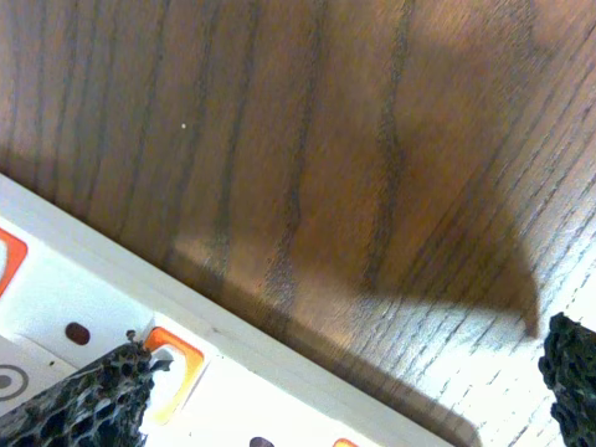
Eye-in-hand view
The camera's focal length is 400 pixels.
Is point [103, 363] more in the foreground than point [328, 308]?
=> yes
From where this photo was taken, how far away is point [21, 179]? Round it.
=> 13 centimeters
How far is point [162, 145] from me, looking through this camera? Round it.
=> 11 centimeters
